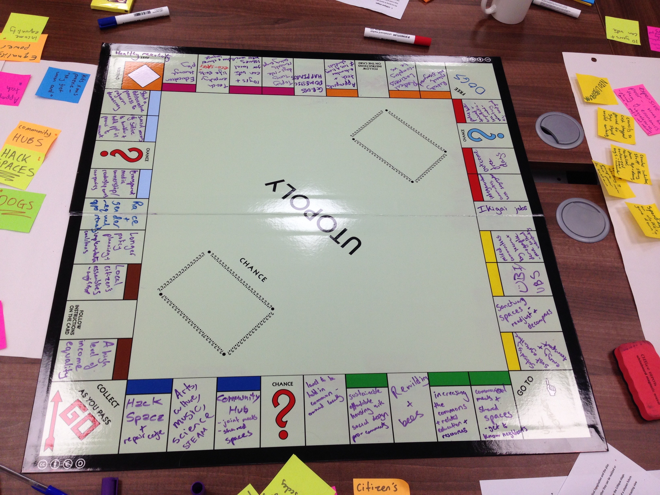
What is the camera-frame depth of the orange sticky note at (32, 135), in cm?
111.1
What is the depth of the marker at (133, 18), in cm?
129.1
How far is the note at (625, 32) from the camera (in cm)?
142.6
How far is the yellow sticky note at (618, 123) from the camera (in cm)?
126.7
